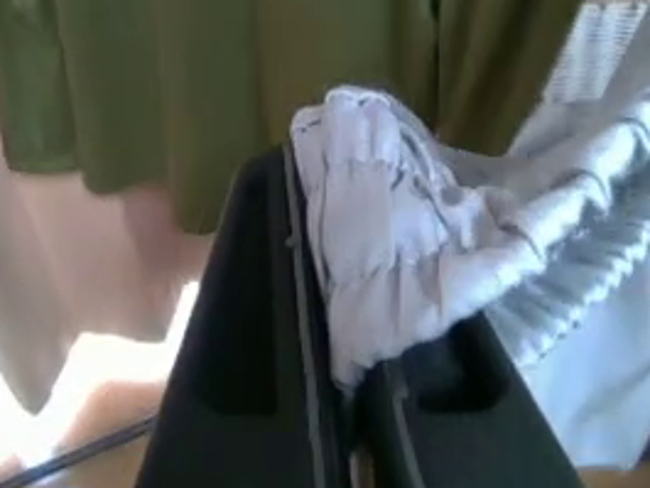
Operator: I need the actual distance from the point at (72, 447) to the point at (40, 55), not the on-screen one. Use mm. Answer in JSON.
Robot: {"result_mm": 586}
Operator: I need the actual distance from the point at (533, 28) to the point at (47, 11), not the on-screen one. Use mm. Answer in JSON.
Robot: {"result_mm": 375}
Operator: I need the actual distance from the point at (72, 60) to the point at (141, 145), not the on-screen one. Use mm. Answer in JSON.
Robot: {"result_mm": 106}
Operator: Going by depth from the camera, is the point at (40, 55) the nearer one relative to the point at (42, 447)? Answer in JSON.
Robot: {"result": true}
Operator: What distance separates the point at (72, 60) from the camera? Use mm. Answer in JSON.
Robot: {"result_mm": 639}
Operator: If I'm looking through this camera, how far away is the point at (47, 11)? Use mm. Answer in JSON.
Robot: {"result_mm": 619}
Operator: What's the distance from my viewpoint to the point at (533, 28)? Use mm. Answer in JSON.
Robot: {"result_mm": 479}
